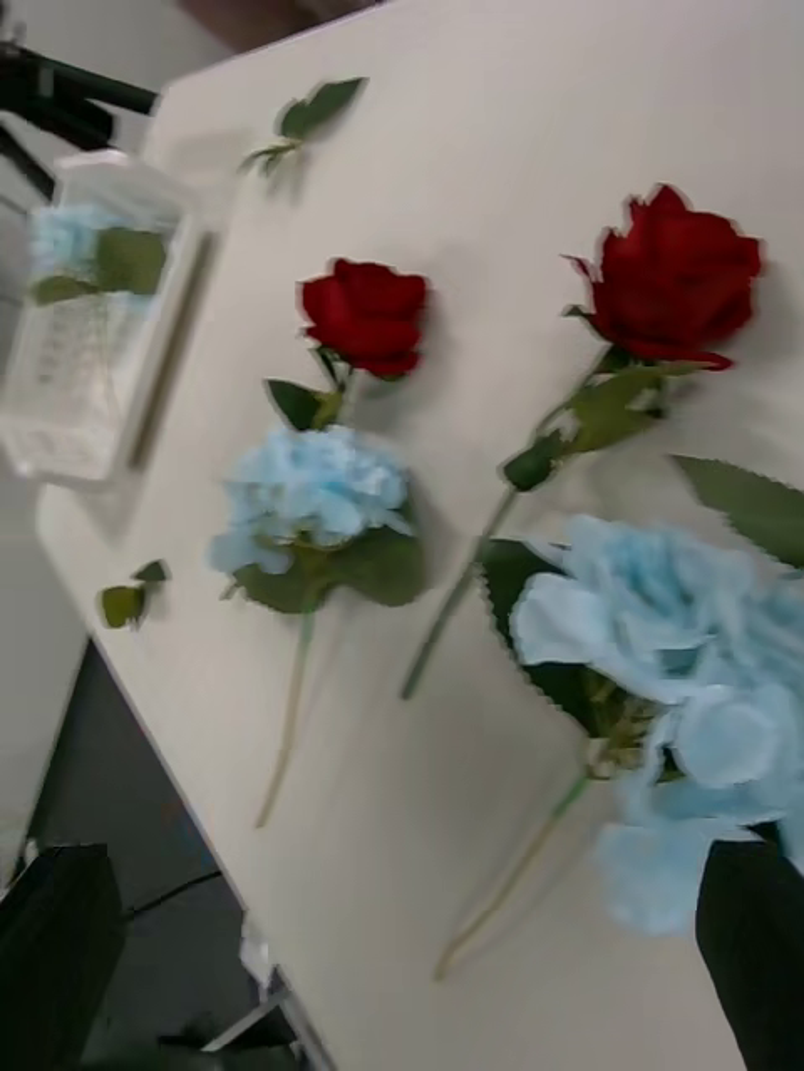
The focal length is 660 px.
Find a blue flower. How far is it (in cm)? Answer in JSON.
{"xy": [334, 486], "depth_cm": 41.2}
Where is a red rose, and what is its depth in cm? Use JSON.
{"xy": [674, 280], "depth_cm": 26.9}
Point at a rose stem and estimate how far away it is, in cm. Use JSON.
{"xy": [409, 681], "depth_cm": 42.0}
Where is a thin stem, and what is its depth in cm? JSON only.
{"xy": [443, 968], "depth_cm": 36.8}
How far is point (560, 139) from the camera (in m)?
0.403
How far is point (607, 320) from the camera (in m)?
0.293
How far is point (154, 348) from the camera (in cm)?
75.0
